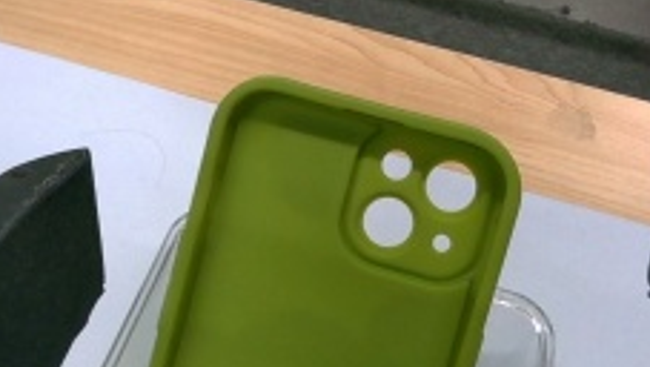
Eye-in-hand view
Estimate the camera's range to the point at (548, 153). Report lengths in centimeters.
31.1cm
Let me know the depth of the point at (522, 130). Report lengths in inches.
12.5in
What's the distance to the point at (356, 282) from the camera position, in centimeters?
15.9cm
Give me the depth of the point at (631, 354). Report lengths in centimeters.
23.2cm
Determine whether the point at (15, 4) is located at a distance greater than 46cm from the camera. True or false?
false
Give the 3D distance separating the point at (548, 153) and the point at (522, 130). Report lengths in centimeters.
1.7cm
